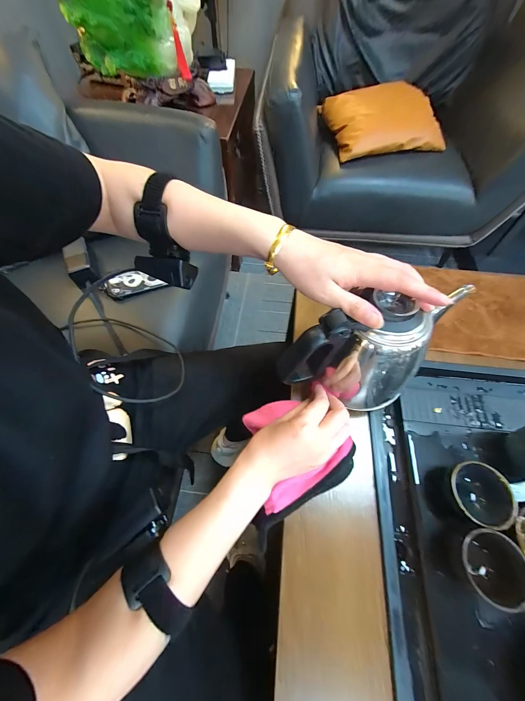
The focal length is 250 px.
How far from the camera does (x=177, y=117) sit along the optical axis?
0.578 metres

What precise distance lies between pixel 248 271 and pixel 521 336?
102.9cm

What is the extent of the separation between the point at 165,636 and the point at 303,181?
124.0 centimetres

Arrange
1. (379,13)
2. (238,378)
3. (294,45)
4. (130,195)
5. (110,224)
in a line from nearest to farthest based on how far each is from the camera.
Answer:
(130,195), (110,224), (238,378), (294,45), (379,13)

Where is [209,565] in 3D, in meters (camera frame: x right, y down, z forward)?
(-0.050, 0.201, 0.231)

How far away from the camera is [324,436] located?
0.251 meters

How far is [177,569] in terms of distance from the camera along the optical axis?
21.8cm

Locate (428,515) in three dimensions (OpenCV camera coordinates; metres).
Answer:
(0.204, 0.202, 0.302)

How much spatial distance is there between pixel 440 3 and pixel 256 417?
173.5 cm

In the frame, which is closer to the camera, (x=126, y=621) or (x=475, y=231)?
(x=126, y=621)

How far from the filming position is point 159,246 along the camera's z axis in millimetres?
273

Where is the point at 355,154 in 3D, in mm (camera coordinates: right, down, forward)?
(345, -723, 909)

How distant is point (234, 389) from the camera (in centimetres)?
43.9

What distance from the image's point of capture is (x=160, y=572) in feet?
0.698

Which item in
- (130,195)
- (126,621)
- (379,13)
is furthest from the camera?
(379,13)

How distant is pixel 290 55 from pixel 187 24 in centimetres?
38.1

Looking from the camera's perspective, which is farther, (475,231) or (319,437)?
(475,231)

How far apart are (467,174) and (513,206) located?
215 mm

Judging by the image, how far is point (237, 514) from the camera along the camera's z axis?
0.249 m

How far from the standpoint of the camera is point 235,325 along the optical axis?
3.514 feet

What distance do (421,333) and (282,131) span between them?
911 mm

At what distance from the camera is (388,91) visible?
985 millimetres

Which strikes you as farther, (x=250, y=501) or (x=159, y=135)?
(x=159, y=135)
